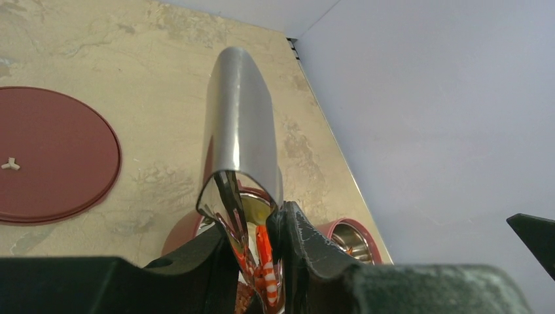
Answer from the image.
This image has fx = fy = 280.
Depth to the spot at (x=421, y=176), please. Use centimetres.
61.8 centimetres.

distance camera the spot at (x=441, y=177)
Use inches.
23.3 inches.

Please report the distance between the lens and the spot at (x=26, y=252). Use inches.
9.6 inches.

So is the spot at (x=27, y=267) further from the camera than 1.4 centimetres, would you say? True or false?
True.

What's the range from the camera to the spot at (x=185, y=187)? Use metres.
0.369 metres.

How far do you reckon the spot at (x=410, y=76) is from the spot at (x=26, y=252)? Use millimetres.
664 millimetres.

